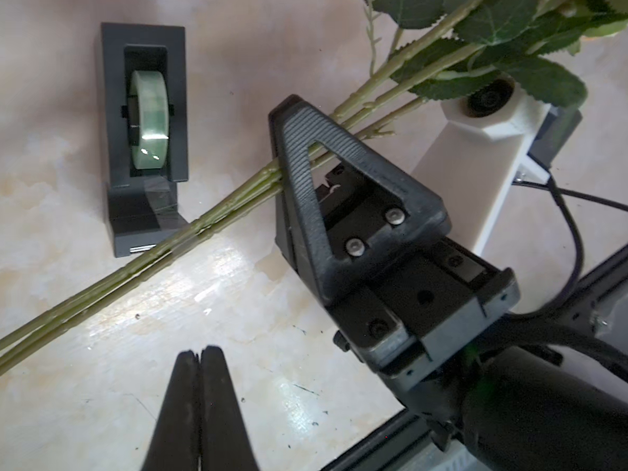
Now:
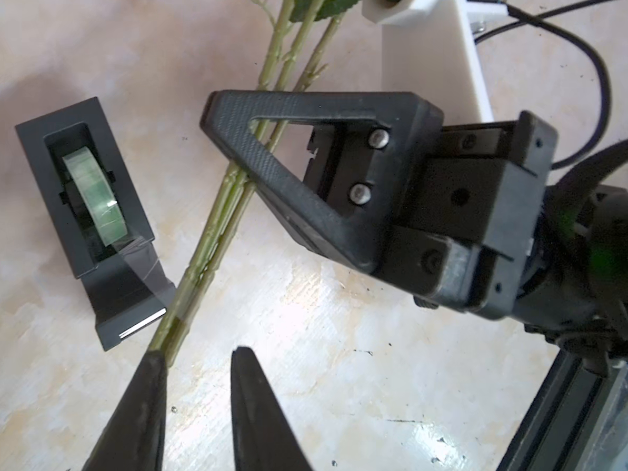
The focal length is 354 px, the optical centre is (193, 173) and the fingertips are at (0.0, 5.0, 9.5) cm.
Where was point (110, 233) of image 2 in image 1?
[149, 159]
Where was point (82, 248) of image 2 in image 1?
[126, 164]
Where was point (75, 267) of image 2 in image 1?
[113, 177]
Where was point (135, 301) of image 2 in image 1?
[146, 226]
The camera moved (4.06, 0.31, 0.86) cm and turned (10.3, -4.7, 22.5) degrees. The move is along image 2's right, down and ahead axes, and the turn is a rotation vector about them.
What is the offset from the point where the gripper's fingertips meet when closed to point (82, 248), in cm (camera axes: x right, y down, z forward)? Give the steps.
Same point in image 1: (126, 164)
Lens distortion: small
Corrected for the turn = (126, 164) rotated by (-10.3, 4.7, -22.5) degrees = (168, 247)
Shift in x = 168 - 82 = 86 px
Pixels from centre = 168 - 193 = -25 px
Depth = (focal length × move right - pixels from centre × move ahead) / shift = (354 × 4.06 - (-25) × 0.86) / 86 = (1437.24 - (-21.5)) / 86 = 1458.74 / 86 = 17.0 cm
Right of the camera ≈ -5.3 cm
Down from the camera ≈ 3.4 cm
Offset = (right, down, depth) - fingertips = (-5.3, 3.4, 17.0) - (0.0, 5.0, 9.5) = (-5.3, -1.6, 7.5) cm
Between the fingers? no
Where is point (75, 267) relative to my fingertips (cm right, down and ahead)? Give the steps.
Same point in image 1: (113, 177)
Lens distortion: small
Corrected for the turn = (113, 177) rotated by (-10.3, 4.7, -22.5) degrees = (161, 265)
Shift in x = 161 - 75 = 86 px
Pixels from centre = 161 - 193 = -32 px
Depth = (focal length × move right - pixels from centre × move ahead) / shift = (354 × 4.06 - (-32) × 0.86) / 86 = (1437.24 - (-27.52)) / 86 = 1464.76 / 86 = 17.0 cm
Right of the camera ≈ -5.7 cm
Down from the camera ≈ 4.2 cm
Offset = (right, down, depth) - fingertips = (-5.7, 4.2, 17.0) - (0.0, 5.0, 9.5) = (-5.7, -0.8, 7.5) cm
Between the fingers? no
